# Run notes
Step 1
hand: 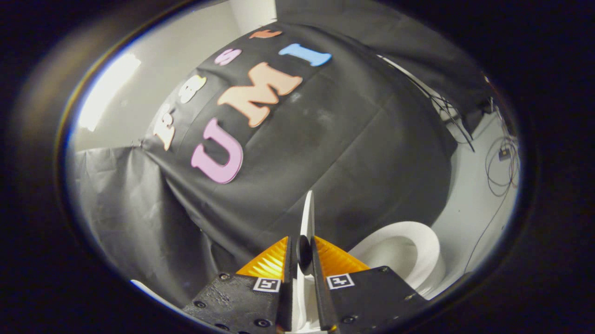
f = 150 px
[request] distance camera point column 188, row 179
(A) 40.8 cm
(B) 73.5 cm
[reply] B
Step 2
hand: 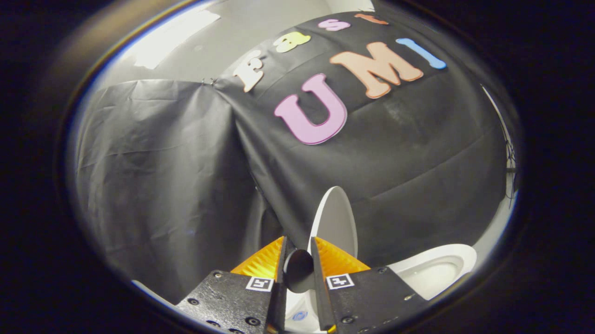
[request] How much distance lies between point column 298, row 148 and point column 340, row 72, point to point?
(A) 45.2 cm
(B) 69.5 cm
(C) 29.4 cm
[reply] A
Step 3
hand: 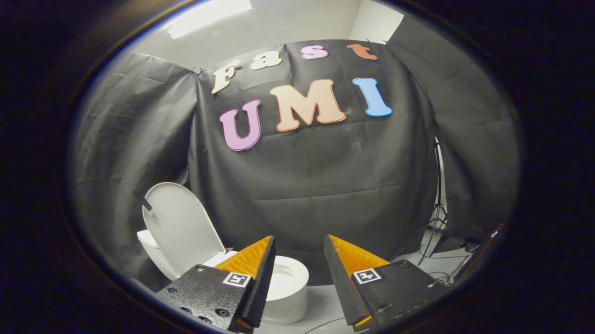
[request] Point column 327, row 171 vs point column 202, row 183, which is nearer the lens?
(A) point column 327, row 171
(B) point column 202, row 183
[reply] A
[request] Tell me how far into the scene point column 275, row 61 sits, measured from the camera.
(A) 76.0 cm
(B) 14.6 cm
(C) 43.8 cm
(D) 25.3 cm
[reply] A
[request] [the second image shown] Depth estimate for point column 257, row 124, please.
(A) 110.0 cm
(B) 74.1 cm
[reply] B
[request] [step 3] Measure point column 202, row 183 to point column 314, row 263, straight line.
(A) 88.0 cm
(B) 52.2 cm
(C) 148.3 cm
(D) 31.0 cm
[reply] A
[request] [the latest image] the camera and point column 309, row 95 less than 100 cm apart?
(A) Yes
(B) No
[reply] A
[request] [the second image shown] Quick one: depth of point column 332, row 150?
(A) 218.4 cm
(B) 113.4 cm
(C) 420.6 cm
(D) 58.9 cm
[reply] D
